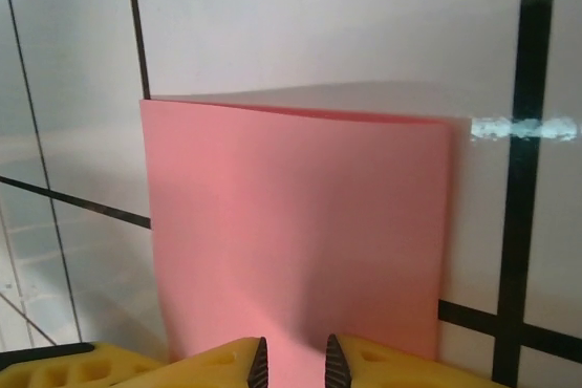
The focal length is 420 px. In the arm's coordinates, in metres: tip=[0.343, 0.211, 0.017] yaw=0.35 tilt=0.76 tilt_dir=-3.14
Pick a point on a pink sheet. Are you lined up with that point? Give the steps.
Pink sheet: pixel (299, 225)
Where the gripper would land if lowered vertically: (314, 348)
Offset right in the picture ≈ -0.003 m
Offset up in the picture ≈ 0.030 m
Picture right, in the arm's axes = (cos(yaw), sin(yaw)) = (cos(0.35), sin(0.35)) = (0.939, 0.343)
Picture up, in the arm's axes = (-sin(yaw), cos(yaw)) = (-0.343, 0.939)
Move = offset right × picture right + offset up × picture up = -0.003 × (0.939, 0.343) + 0.030 × (-0.343, 0.939) = (-0.013, 0.027) m
Target = tip + move = (0.343, 0.211) + (-0.013, 0.027) = (0.330, 0.238) m
Distance to move = √((-0.013)² + 0.027²) = 0.030 m
Lined up (within 0.02 m)? 0.030 ≥ 0.02, so no
